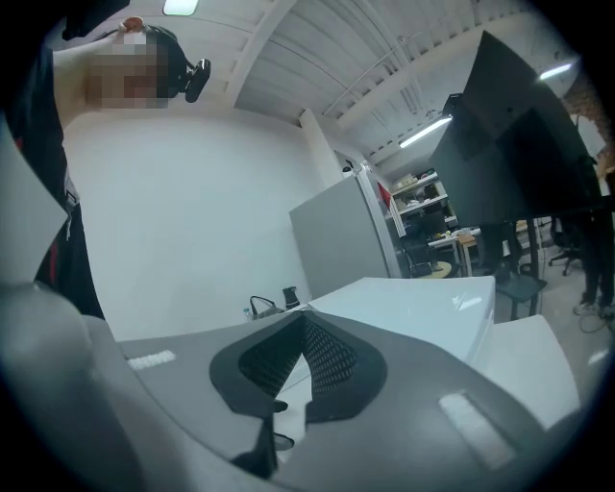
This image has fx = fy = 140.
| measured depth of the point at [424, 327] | 17.3 cm |
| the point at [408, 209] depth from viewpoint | 271.7 cm |
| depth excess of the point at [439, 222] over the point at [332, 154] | 61.3 cm |
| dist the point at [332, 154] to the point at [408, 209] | 232.6 cm |
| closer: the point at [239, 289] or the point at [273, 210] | the point at [239, 289] |
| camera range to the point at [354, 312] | 31.8 cm |
